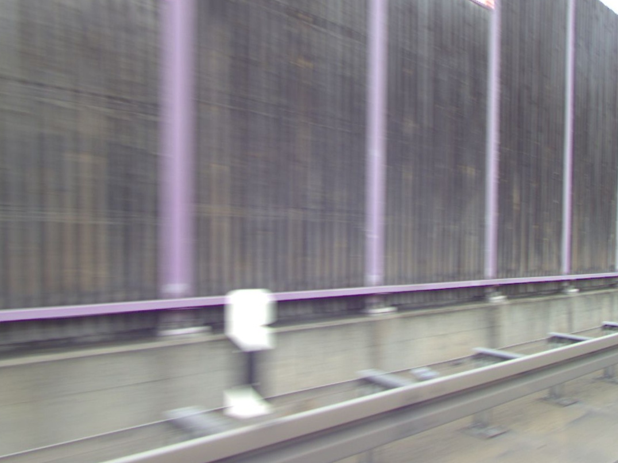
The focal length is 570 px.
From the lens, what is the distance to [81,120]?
10.9 feet

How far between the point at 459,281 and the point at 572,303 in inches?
102

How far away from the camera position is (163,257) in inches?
144

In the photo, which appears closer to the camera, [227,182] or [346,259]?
[227,182]

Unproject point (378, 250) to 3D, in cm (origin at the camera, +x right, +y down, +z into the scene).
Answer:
(63, 17, 516)

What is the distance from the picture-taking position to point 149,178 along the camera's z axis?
3615mm

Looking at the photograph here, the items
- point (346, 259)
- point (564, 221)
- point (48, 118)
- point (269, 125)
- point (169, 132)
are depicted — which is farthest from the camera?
point (564, 221)

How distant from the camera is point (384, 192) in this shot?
519cm

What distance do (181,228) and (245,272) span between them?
60cm

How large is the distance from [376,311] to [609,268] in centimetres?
552

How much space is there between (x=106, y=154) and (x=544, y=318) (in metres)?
5.64

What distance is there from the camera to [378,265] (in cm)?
515

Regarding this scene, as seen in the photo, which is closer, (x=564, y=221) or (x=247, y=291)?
(x=247, y=291)

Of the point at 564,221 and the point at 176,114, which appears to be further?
the point at 564,221

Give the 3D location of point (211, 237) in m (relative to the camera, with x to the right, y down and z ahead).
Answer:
(-0.68, 0.04, 3.92)

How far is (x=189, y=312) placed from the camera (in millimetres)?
3822

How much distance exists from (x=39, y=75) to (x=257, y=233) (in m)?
1.76

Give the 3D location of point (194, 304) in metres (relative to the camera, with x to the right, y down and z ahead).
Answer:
(-0.76, 0.47, 3.75)

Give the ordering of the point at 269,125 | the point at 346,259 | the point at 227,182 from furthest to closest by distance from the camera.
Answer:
the point at 346,259
the point at 269,125
the point at 227,182

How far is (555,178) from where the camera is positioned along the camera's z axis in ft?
24.7

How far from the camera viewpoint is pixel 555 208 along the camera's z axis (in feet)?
24.8

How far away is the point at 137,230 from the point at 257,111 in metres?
1.25

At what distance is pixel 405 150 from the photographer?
17.7 feet
